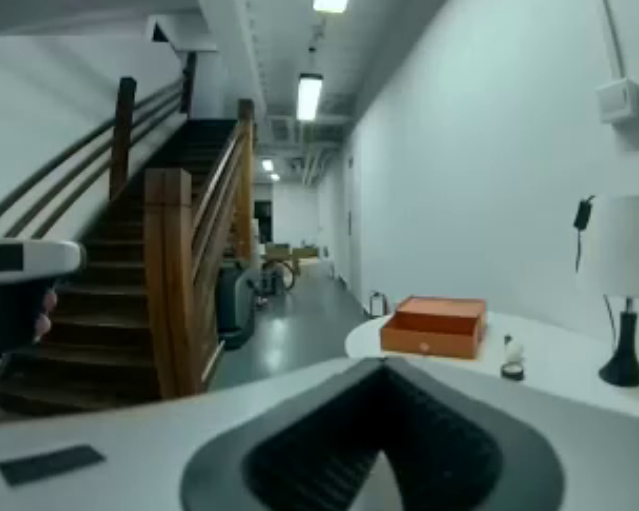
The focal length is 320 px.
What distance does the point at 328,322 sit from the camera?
10.699 ft

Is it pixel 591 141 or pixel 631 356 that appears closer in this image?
pixel 631 356

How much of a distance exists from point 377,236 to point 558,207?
2054 millimetres

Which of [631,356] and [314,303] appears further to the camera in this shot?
[314,303]

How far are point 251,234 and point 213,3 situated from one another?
7.152ft

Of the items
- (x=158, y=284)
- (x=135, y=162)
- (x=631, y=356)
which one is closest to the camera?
(x=631, y=356)

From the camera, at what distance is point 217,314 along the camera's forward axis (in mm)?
2626

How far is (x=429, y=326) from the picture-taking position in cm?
85.3

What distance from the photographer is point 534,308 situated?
865 mm

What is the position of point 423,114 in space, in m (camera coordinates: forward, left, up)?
(1.614, -0.578, 0.801)

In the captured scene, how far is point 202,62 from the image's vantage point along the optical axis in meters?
4.722

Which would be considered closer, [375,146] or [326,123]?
[375,146]

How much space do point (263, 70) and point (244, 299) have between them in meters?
2.233

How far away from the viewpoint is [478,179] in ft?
3.739

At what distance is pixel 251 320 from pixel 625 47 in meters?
3.108

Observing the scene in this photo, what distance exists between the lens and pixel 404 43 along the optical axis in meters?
1.805

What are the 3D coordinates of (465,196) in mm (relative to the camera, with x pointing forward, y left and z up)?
(1253, -629, 245)

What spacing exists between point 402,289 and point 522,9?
5.908 ft

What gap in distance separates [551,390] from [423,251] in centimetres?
130.8

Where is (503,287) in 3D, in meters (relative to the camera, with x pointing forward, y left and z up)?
(1.029, -0.655, -0.134)

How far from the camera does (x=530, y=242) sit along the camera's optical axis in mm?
862

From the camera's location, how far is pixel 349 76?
119.12 inches

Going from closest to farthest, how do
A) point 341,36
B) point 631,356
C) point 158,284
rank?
point 631,356 < point 158,284 < point 341,36
